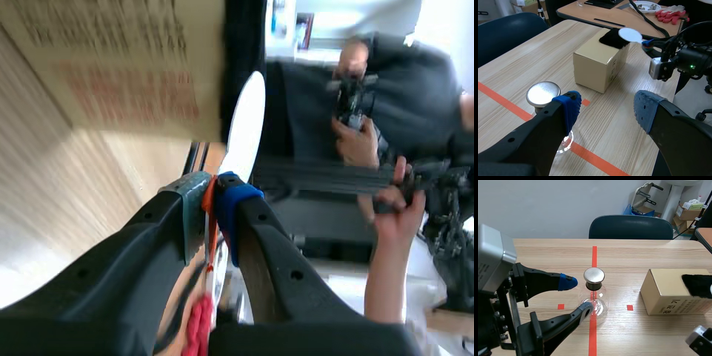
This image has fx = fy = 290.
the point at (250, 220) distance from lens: 3 inches.
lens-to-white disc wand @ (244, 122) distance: 6 inches.
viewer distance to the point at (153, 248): 3 inches.
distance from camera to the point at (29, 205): 6 inches.
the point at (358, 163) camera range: 30 inches.
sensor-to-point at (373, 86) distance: 33 inches.
